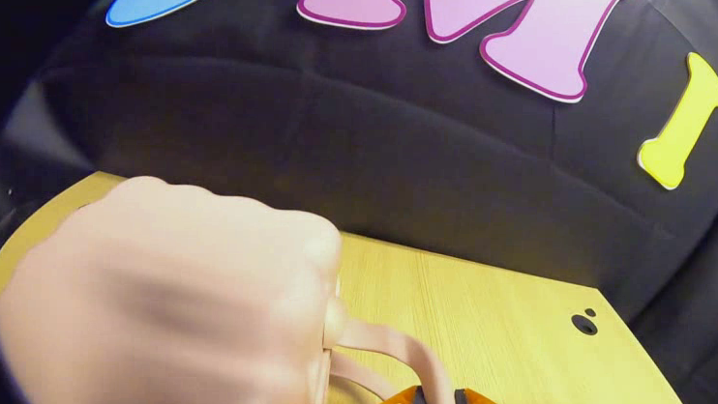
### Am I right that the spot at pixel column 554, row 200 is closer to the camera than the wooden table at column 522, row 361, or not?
No.

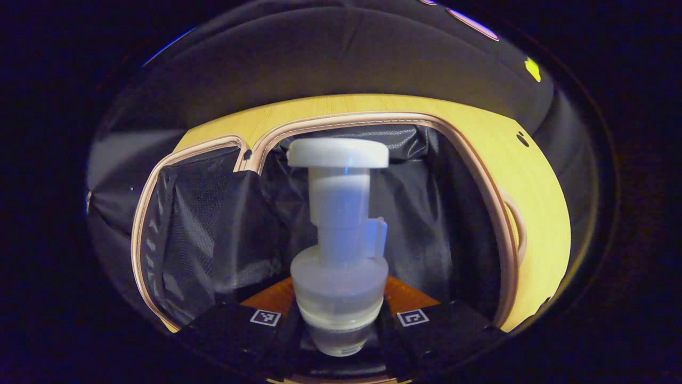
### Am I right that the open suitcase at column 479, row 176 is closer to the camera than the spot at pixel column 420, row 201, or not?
Yes.

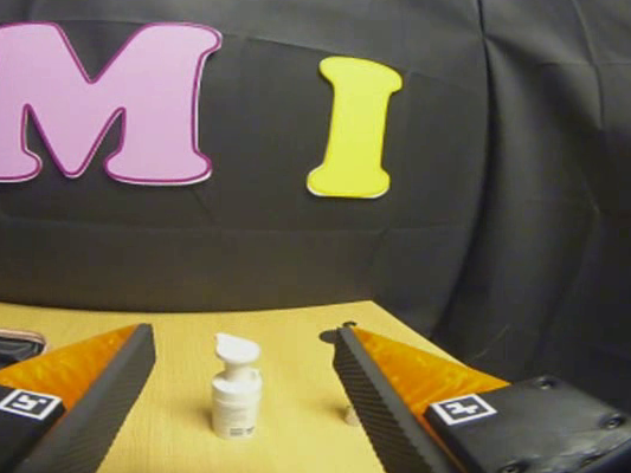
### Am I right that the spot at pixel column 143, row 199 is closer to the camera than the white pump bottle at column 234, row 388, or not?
No.

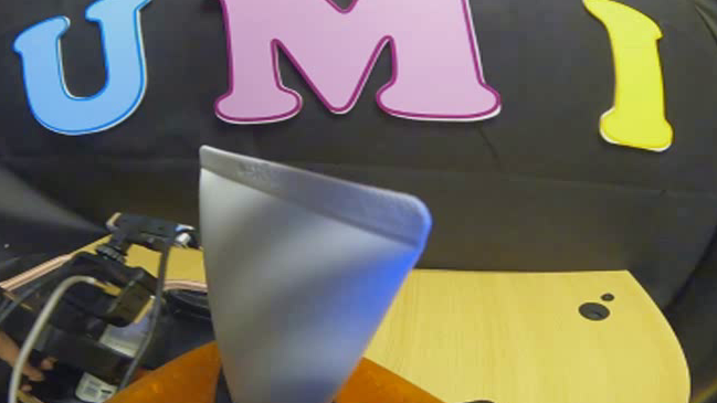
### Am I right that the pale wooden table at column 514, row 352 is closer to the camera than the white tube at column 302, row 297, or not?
No.

